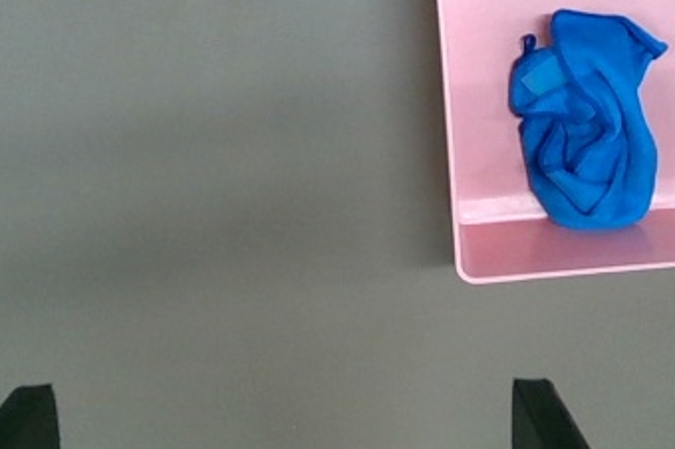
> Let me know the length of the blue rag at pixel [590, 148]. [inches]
6.6 in.
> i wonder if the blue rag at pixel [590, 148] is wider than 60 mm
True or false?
True.
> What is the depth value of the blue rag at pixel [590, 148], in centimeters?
59.4 cm.
